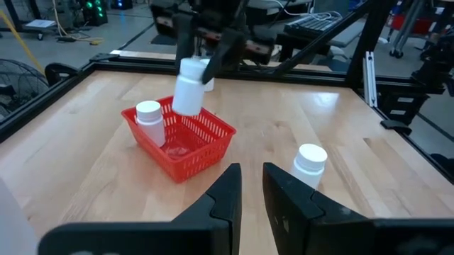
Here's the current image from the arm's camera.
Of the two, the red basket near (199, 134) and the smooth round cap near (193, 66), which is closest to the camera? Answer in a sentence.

The smooth round cap is nearer.

